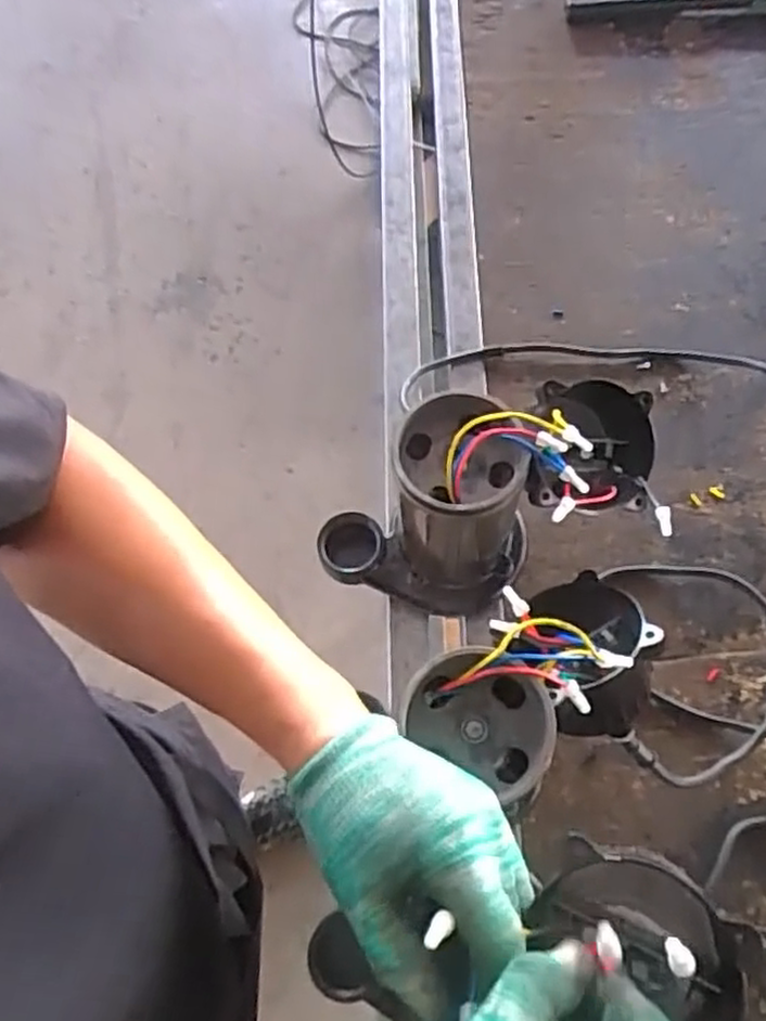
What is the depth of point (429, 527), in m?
0.53
